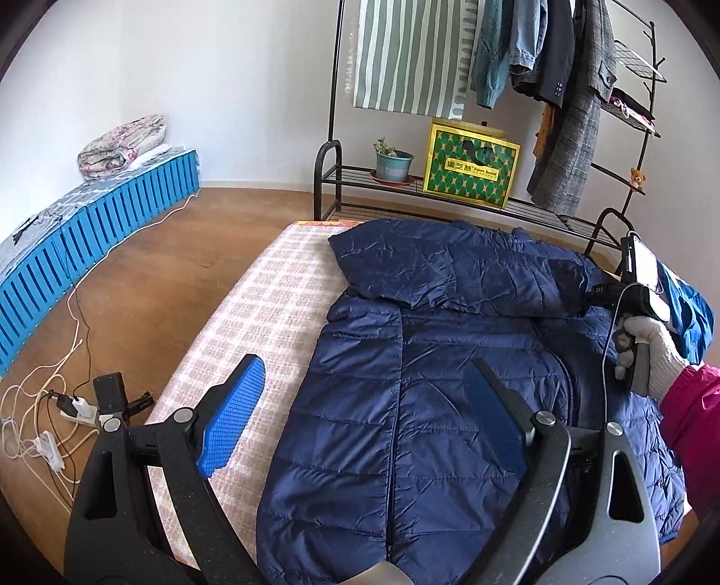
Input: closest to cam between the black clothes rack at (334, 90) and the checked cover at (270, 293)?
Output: the checked cover
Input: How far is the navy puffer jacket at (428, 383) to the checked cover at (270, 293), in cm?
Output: 27.4 cm
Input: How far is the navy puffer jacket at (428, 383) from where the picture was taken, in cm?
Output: 27.9 cm
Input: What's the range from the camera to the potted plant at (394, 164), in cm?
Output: 96.9 cm
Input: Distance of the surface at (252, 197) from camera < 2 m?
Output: yes
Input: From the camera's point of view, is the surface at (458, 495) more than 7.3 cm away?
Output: yes
